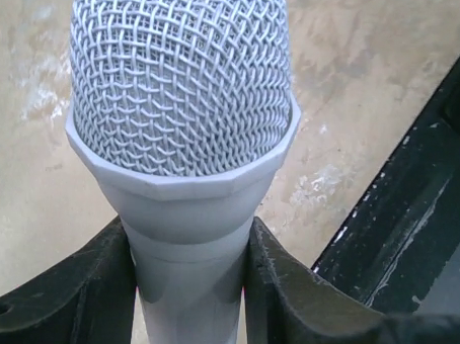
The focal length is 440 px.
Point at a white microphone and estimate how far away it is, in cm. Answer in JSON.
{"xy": [184, 111], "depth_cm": 7.4}
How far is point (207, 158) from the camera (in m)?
0.08
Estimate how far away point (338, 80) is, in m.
0.40
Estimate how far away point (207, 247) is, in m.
0.10
